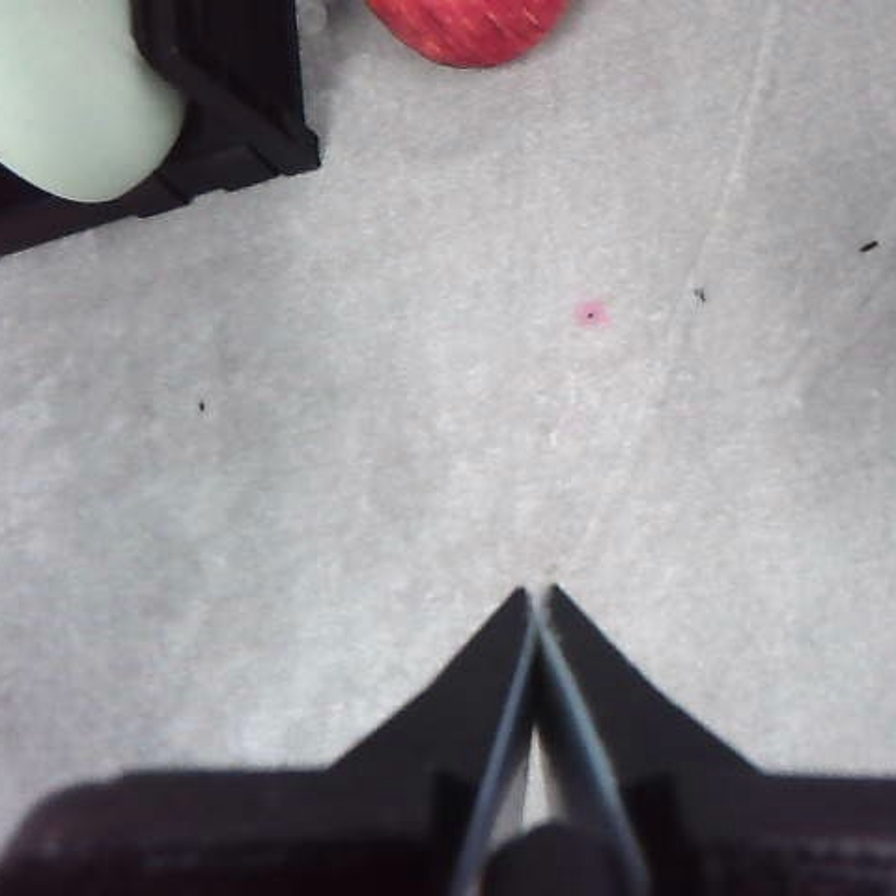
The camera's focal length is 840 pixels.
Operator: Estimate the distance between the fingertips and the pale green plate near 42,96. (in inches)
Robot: 8.2
